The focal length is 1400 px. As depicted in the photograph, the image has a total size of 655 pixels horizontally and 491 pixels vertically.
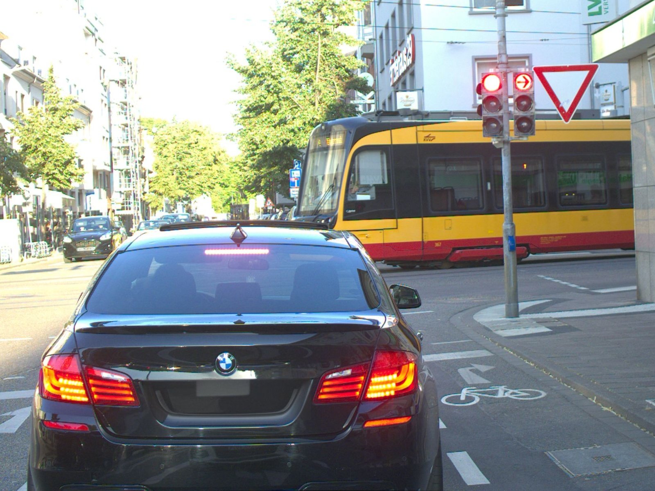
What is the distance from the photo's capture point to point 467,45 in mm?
46699

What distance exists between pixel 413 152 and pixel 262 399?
25.2 m

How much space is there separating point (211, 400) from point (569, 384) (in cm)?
658

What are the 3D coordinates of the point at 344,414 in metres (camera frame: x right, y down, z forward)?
(0.07, 0.66, 5.56)

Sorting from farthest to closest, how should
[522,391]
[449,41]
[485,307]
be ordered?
[449,41], [485,307], [522,391]

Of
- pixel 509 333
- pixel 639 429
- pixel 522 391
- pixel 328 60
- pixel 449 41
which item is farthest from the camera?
pixel 328 60

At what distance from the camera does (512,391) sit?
37.2ft

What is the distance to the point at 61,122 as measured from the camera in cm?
6681

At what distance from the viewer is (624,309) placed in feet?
60.8

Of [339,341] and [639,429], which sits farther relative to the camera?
[639,429]

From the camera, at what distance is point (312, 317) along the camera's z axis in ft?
18.7

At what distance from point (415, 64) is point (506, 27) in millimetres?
6493

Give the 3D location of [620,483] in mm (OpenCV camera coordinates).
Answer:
(1601, 1295, 7684)

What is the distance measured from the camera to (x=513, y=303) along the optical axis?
20.8 meters

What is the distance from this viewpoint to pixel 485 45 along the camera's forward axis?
4675cm

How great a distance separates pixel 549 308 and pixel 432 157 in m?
11.5

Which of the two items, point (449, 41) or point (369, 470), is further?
point (449, 41)

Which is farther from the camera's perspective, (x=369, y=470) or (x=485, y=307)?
(x=485, y=307)

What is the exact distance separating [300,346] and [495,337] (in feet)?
34.2

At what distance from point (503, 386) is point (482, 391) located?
0.40 meters

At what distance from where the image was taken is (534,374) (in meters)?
12.4

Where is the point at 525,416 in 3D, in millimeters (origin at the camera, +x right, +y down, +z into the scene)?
(1423, 1222, 10100)

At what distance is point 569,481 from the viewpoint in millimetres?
7808
